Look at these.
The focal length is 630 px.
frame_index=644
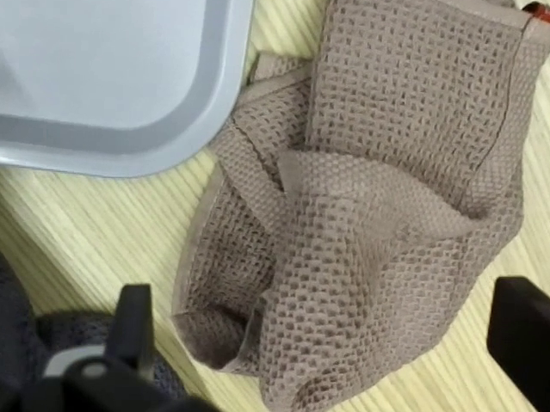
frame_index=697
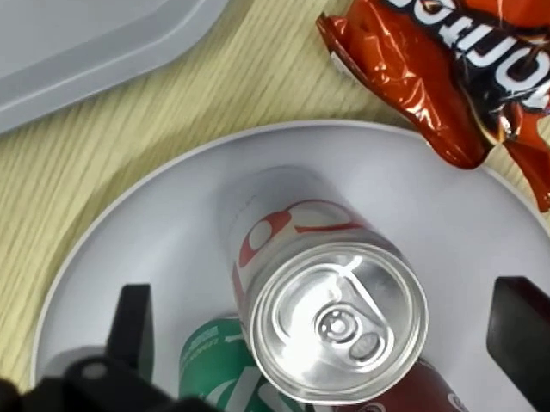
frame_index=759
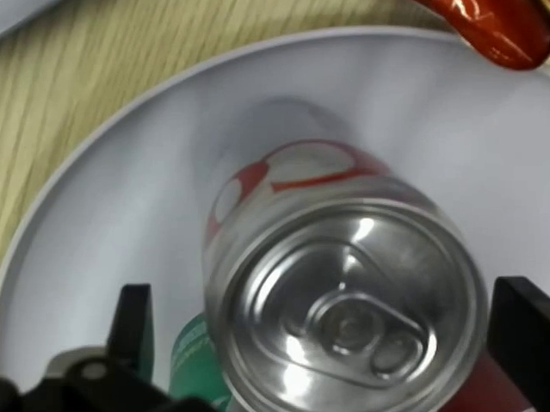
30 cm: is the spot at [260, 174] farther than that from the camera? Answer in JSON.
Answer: {"estimate": false}
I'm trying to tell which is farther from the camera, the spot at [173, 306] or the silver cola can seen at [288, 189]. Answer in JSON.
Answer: {"estimate": "spot at [173, 306]"}
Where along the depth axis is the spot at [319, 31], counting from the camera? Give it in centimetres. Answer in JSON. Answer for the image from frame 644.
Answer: {"estimate_cm": 29.7}
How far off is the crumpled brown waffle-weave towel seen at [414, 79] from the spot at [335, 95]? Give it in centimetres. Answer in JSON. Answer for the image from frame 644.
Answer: {"estimate_cm": 3.4}
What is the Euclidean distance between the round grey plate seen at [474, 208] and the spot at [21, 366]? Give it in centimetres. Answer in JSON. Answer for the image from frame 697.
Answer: {"estimate_cm": 22.7}
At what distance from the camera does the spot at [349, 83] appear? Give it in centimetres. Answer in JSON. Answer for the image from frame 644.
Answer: {"estimate_cm": 26.9}
